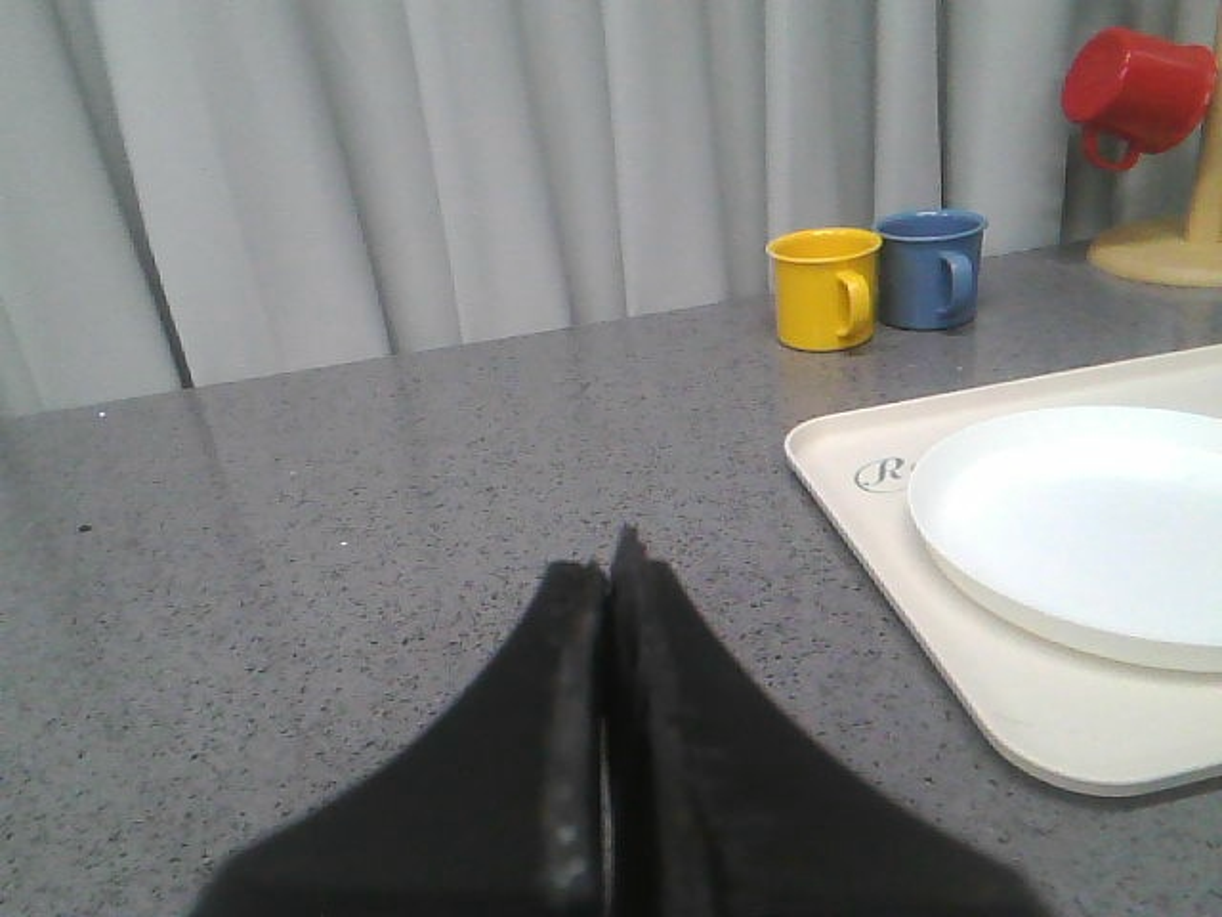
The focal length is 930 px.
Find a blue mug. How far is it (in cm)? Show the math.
Location: (930, 247)
Endpoints: (882, 270), (979, 268)
Size in the image = sqrt((979 - 882)^2 + (270 - 268)^2) = 97 px
Real size: about 6.3 cm
Distance from the camera = focal length * real size / size in the image = 930 * 6.3 / 97 = 60.4 cm
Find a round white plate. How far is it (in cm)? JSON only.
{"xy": [1072, 516], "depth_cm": 42.1}
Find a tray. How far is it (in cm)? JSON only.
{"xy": [1093, 725], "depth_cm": 31.6}
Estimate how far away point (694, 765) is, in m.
0.072
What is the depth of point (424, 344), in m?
0.764
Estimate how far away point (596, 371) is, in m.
0.667
